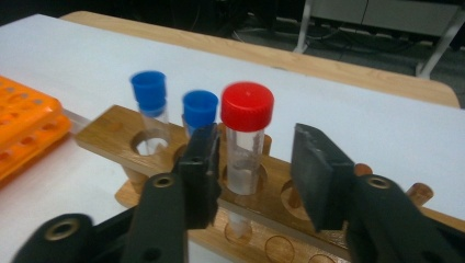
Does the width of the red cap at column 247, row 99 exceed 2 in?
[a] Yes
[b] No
[b]
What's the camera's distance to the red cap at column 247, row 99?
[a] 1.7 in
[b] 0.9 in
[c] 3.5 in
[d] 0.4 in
[c]
